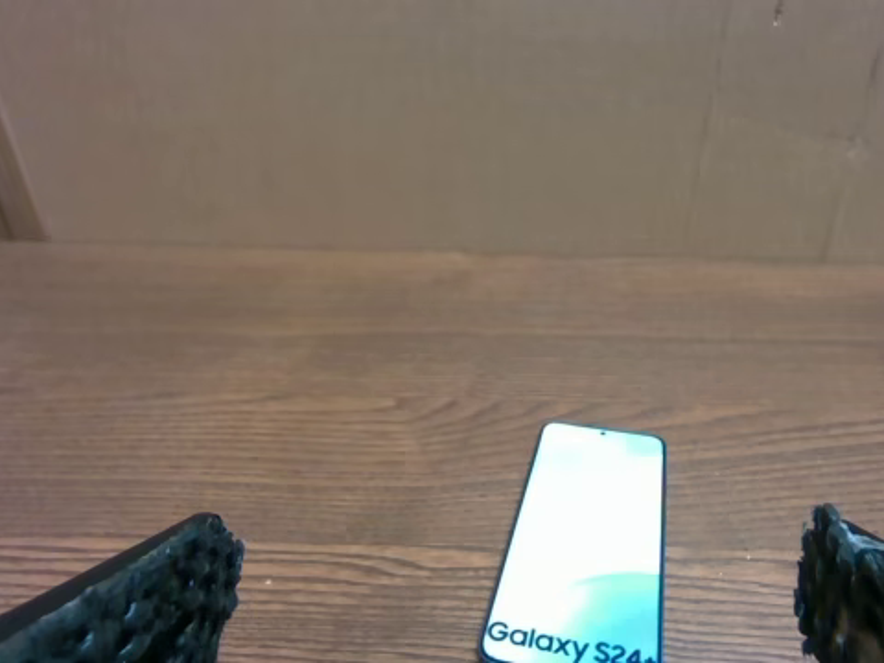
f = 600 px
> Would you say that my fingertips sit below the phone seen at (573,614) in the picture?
No.
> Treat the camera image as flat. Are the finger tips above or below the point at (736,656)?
The finger tips appear above the point at (736,656) in the camera image.
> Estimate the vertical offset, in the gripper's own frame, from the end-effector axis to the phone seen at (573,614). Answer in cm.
The gripper's vertical error to the phone seen at (573,614), expressed in its own frame, is 15.1cm down.
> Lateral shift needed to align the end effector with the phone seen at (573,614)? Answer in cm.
2.2cm right to line up with the phone seen at (573,614).
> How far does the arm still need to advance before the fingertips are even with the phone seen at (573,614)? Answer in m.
About 0.108m along the axis.
